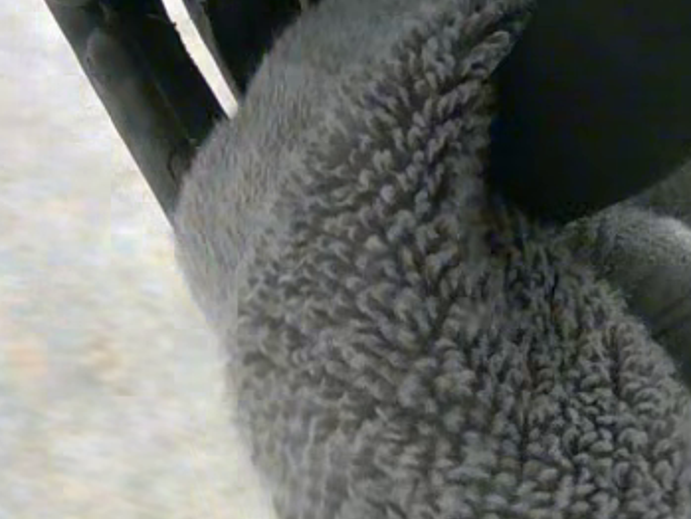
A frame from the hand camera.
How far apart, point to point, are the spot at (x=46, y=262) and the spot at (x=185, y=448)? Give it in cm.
roughly 19.6 cm
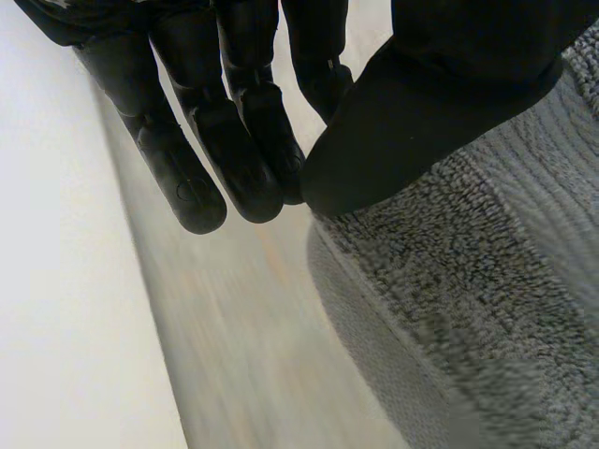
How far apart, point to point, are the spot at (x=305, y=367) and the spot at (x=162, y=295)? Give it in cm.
roughly 26.6 cm
